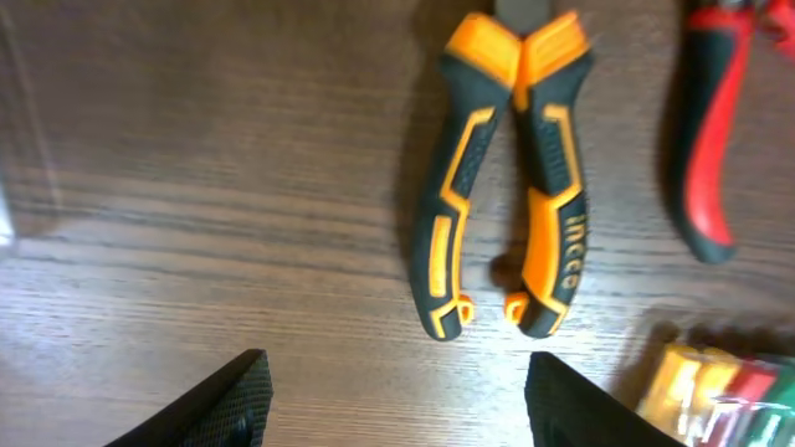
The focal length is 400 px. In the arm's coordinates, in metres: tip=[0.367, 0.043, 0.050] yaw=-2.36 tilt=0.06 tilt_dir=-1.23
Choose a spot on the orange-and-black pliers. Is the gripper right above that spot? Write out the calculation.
Orange-and-black pliers: at (548, 149)
Where the gripper would land: (390, 256)
Offset right in the image ≈ 0.047 m
Offset up in the image ≈ 0.044 m
Image right, in the arm's axes = (cos(yaw), sin(yaw)) = (cos(-2.36), sin(-2.36)) = (-0.710, -0.704)
Image up, in the arm's axes = (-sin(yaw), cos(yaw)) = (0.704, -0.710)
Move = offset right × image right + offset up × image up = 0.047 × (-0.710, -0.704) + 0.044 × (0.704, -0.710) = (-0.002, -0.064) m
Goal = tip + move = (0.367, 0.043) + (-0.002, -0.064) = (0.365, -0.021) m
Length of the move = √((-0.002)² + (-0.064)²) = 0.064 m
Lined up (within 0.02 m)? 0.064 ≥ 0.02, so no
